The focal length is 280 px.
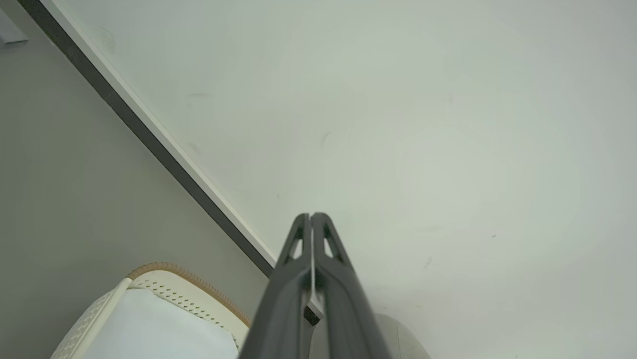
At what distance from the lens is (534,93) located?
51.3 centimetres

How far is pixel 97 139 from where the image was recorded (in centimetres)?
53.5

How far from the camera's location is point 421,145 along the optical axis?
57.8cm

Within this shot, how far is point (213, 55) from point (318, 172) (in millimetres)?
312

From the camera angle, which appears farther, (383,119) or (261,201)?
(261,201)

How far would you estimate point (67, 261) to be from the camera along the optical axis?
0.400m

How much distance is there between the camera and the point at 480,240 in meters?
0.675

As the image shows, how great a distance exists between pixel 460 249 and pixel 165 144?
2.441ft

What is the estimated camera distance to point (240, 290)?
69.7cm

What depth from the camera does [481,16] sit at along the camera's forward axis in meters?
0.468

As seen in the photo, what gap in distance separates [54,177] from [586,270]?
3.840 ft

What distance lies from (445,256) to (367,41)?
0.539 metres

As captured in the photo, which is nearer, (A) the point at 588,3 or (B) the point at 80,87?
(A) the point at 588,3

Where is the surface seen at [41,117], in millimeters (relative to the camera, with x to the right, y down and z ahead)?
(-488, -111, 458)

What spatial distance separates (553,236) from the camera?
2.129 ft

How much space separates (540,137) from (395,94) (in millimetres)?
292

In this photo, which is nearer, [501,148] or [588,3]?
[588,3]

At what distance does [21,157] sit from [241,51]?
404 mm

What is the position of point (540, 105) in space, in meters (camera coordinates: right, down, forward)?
(0.402, -0.134, 0.521)

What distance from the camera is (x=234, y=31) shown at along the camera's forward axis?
0.510 m

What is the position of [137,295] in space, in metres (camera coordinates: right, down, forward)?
(-0.284, 0.182, 0.408)
